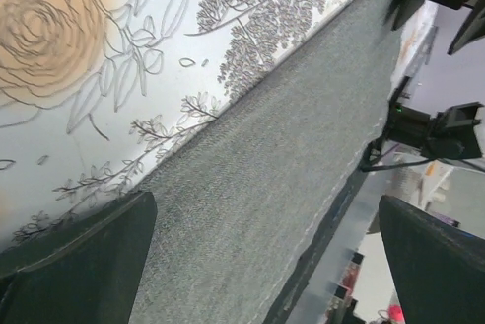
the grey cloth at (x=243, y=196) left/right of gripper = Left
fingertip plane to the grey cloth at (x=243, y=196) = 0.05 m
